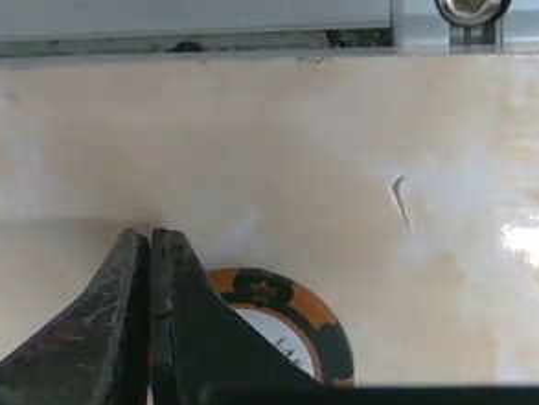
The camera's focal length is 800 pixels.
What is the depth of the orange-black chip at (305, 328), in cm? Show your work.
Physical span ≈ 2.9 cm
Opposite edges: (235, 267), (354, 372)
Span in the image = √((354 - 235)² + (372 - 267)²) = 159 px
Depth = focal length · physical span / span in the image = 800 · 2.9 / 159 = 14.6 cm
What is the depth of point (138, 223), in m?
0.15
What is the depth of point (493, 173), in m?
0.14
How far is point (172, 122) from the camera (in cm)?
14.8
